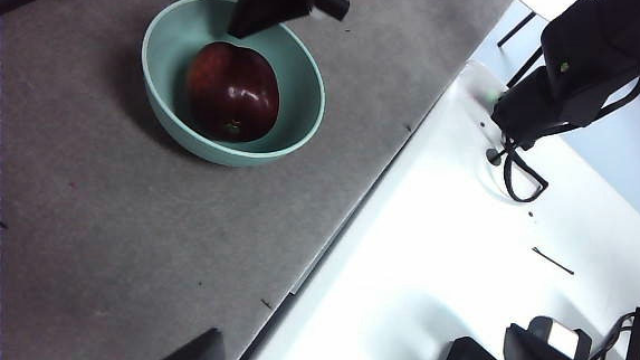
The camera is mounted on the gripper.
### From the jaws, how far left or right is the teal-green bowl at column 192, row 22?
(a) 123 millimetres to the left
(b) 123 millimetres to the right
(a) 123 millimetres to the left

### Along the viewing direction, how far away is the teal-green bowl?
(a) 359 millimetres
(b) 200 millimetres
(a) 359 millimetres

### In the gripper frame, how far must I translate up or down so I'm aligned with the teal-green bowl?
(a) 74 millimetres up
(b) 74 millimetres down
(a) 74 millimetres up

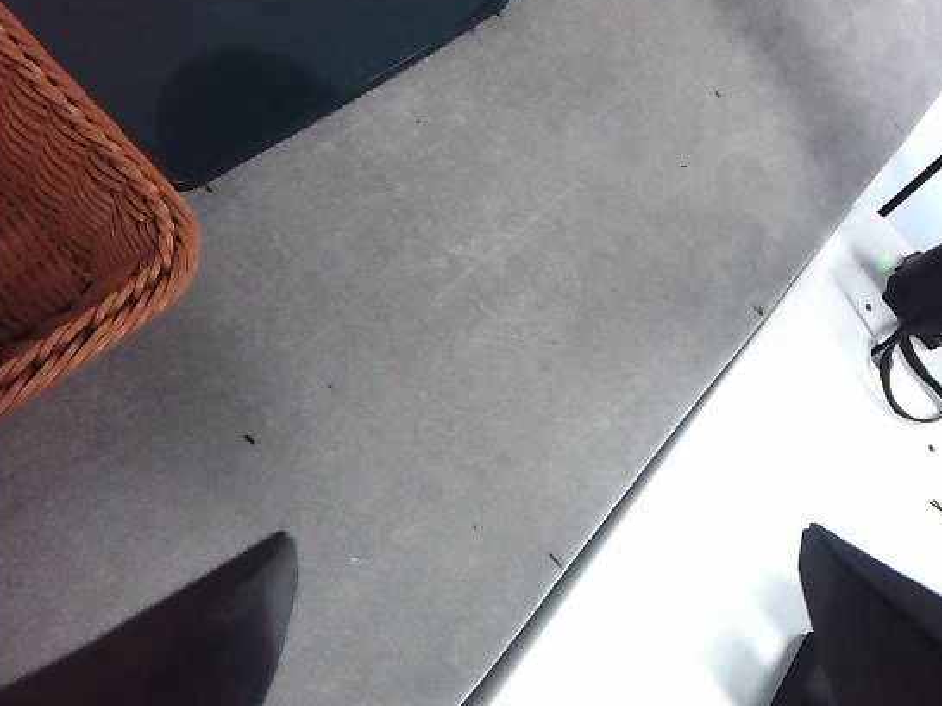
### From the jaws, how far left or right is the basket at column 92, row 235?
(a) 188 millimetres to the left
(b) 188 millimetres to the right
(a) 188 millimetres to the left

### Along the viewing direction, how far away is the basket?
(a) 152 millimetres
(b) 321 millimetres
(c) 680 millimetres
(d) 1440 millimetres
(b) 321 millimetres

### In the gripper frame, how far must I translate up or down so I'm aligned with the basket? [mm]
7 millimetres up

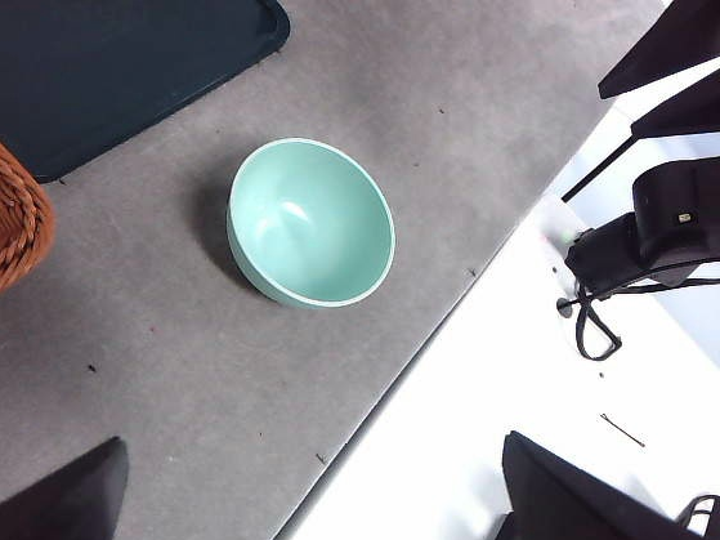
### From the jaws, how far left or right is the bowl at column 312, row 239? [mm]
5 millimetres to the left

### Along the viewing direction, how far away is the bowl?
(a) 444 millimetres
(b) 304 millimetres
(a) 444 millimetres

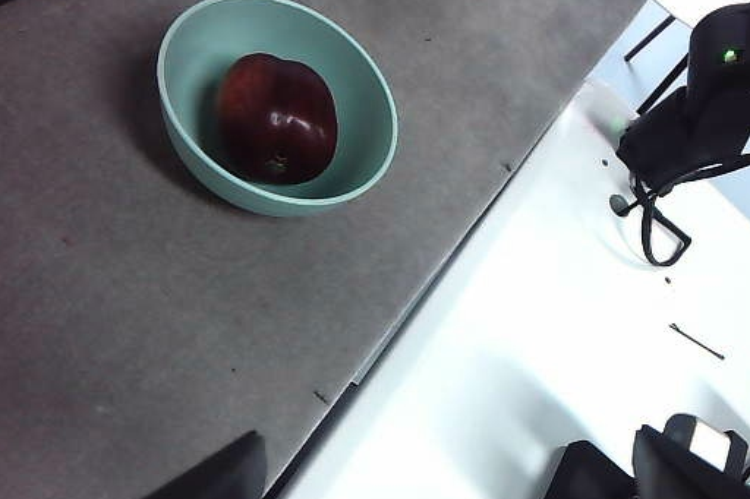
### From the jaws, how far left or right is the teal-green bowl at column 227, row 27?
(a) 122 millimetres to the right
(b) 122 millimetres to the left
(b) 122 millimetres to the left

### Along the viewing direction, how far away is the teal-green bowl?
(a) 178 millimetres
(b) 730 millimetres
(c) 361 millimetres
(c) 361 millimetres

